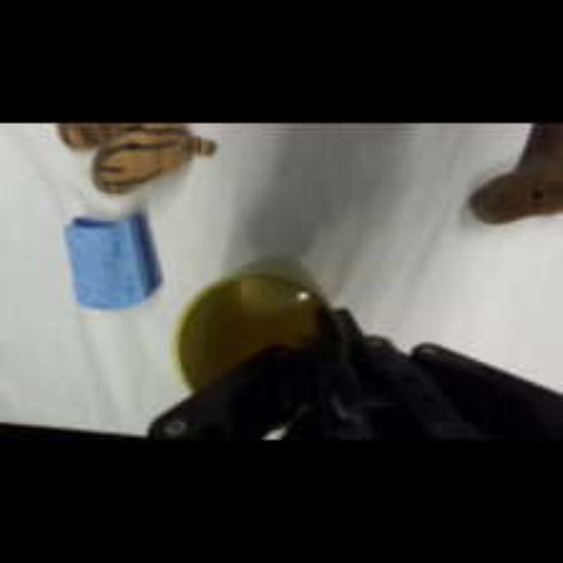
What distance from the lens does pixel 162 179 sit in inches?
10.64

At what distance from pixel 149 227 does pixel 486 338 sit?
0.364 meters

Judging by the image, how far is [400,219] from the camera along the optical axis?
0.288 m

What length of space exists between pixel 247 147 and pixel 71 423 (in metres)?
0.355

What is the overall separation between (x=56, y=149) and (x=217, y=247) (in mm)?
156

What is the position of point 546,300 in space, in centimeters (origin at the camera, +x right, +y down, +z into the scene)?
(27.6, 1.6, 31.8)

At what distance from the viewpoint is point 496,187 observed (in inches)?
9.98

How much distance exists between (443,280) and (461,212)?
0.221ft

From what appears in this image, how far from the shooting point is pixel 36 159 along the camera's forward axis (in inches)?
10.28

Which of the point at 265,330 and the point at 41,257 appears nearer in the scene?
the point at 265,330

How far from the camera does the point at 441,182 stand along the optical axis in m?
0.279

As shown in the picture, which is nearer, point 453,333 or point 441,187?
point 441,187

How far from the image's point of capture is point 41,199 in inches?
10.68

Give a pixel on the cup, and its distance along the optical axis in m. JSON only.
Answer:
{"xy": [245, 330], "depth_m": 0.200}

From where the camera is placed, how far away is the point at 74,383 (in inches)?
12.92

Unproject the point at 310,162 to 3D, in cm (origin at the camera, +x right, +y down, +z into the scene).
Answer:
(2.5, -11.0, 27.0)

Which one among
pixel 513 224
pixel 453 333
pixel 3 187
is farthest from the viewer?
pixel 453 333

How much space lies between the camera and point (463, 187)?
0.281 metres
